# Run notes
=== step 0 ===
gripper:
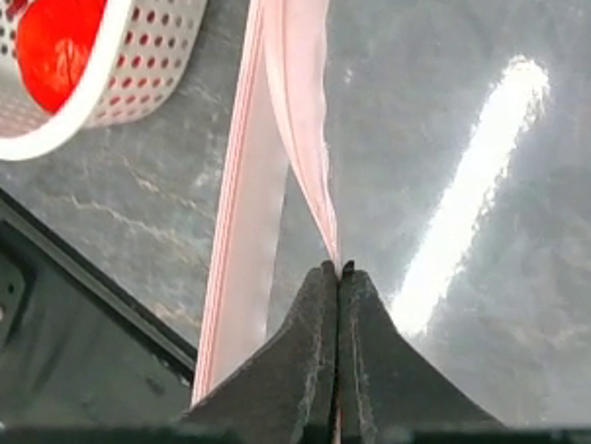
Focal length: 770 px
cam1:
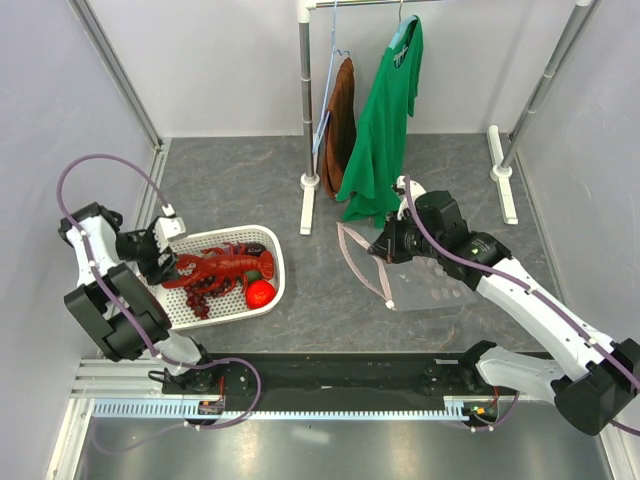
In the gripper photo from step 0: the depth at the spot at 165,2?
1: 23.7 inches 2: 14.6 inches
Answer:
2
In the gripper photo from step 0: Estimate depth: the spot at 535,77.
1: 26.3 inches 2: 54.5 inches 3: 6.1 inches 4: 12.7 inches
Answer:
4
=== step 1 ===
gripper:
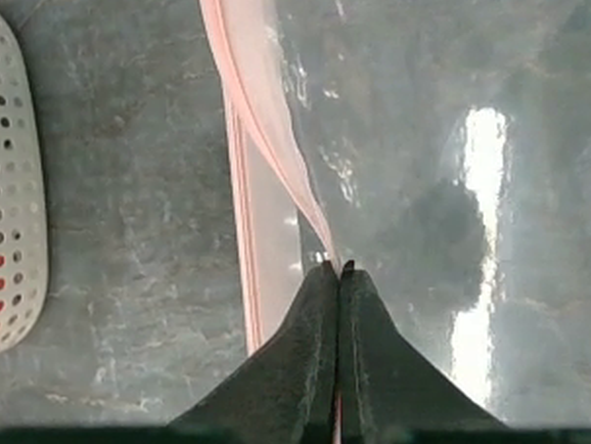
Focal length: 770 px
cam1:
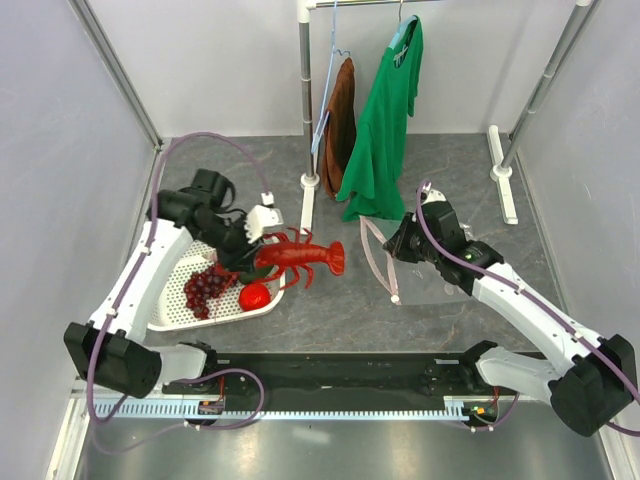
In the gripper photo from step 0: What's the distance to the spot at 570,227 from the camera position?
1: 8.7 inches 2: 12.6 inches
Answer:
2
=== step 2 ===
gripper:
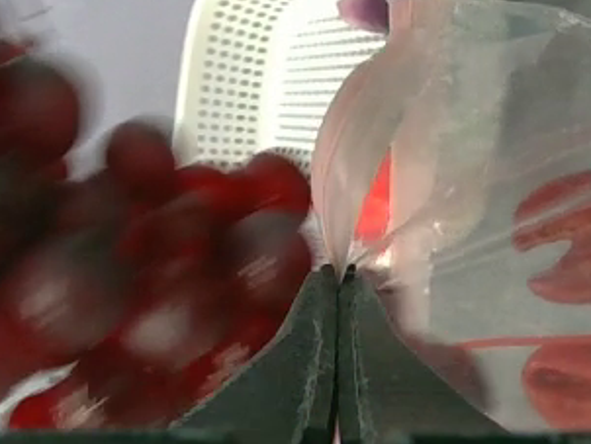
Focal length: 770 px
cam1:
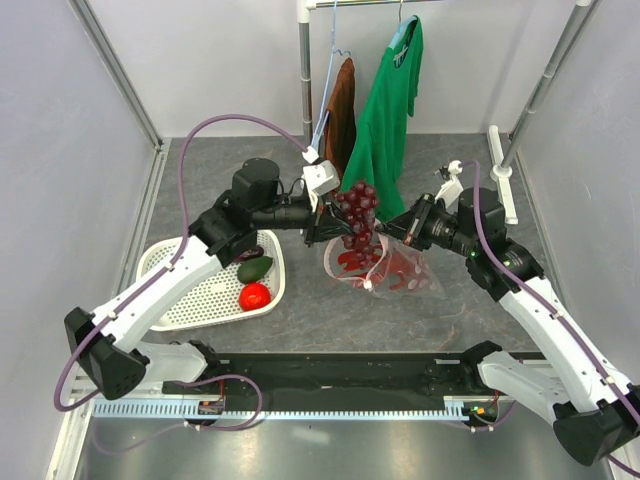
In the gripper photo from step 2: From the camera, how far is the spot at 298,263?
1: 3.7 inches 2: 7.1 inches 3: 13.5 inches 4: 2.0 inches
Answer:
2
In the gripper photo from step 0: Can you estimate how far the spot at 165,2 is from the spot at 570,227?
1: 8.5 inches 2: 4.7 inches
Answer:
1
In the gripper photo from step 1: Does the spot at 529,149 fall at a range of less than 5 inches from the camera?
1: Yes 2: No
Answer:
2
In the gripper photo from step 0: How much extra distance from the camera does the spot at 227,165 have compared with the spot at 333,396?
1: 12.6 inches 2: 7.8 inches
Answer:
1
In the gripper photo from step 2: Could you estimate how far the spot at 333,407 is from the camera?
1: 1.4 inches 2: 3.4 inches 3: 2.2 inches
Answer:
2
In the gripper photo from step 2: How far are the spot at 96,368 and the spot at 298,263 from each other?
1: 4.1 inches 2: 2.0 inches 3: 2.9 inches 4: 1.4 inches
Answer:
2
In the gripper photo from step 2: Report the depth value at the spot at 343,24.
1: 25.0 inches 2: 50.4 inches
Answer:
1
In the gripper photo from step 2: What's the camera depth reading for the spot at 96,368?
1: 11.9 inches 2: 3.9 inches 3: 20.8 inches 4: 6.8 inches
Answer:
4
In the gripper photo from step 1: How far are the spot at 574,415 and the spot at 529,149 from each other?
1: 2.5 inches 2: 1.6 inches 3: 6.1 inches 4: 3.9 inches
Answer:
4
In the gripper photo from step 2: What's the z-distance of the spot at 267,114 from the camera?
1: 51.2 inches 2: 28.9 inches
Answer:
2
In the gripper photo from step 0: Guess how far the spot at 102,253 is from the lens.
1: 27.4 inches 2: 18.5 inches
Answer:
2
